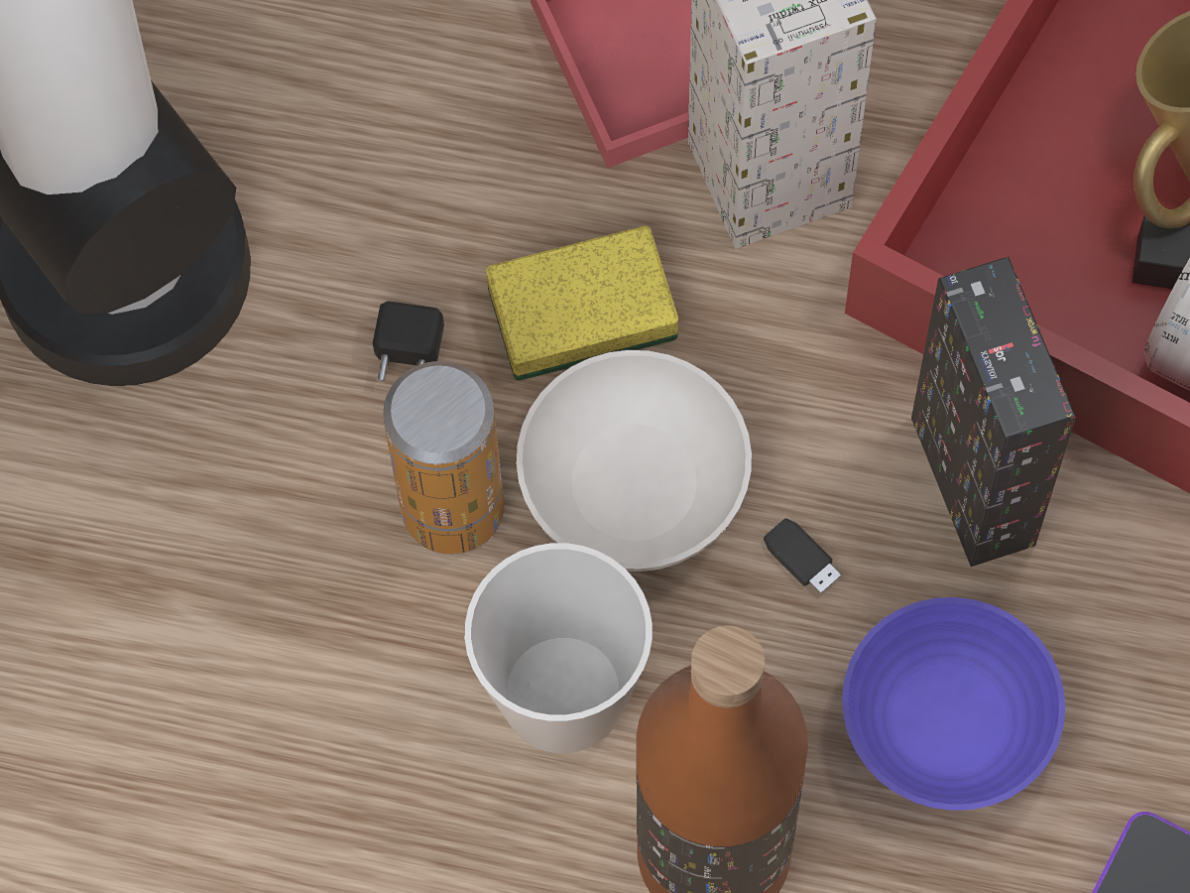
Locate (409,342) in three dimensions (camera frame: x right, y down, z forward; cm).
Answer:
(-9.6, -5.4, 173.2)

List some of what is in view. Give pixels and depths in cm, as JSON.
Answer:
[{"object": "sponge", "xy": [582, 302], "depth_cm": 173.6}]

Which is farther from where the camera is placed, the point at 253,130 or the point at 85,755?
the point at 253,130

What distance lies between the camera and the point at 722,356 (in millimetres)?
1751

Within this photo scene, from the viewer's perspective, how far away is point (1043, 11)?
179.3 centimetres

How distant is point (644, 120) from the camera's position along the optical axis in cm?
180.0

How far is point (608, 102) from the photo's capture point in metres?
1.804

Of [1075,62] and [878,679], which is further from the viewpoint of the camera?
[1075,62]

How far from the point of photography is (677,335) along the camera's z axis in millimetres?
1754

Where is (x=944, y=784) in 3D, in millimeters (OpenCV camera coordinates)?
(173, 167, 1655)

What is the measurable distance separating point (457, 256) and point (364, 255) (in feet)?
0.162

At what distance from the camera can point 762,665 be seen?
137.2cm

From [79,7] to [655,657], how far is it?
45.6 cm

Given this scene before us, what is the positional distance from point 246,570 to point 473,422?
183mm

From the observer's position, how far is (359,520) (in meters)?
1.720

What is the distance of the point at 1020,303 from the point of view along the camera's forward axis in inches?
61.76

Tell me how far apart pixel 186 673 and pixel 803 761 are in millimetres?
369
